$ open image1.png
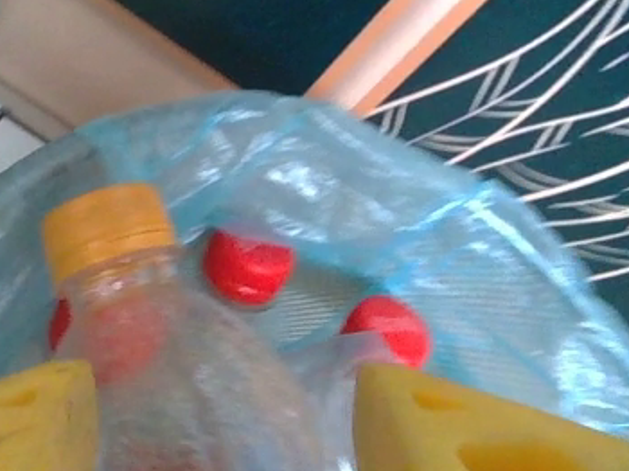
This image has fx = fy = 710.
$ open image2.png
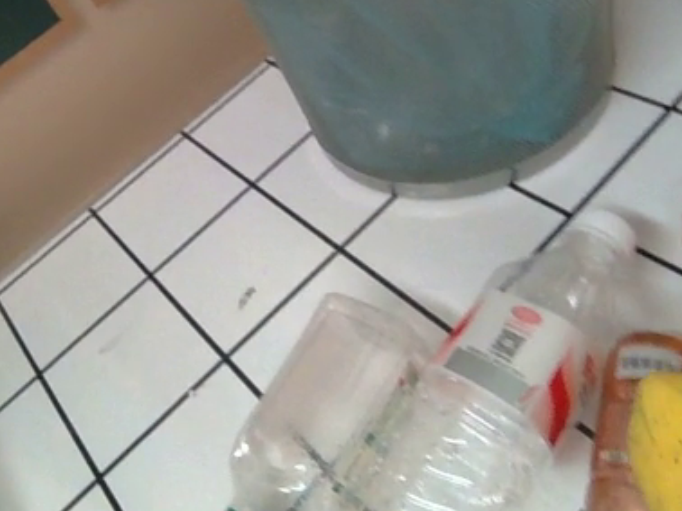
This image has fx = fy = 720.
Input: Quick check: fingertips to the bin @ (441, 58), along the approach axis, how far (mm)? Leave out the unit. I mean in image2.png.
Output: 275
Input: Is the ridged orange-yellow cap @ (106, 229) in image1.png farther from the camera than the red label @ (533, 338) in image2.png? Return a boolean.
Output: False
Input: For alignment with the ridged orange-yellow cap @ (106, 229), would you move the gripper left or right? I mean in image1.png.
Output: left
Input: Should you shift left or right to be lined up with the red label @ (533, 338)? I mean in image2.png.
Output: right
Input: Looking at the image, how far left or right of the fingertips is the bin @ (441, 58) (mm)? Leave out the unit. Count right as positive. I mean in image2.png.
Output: 88
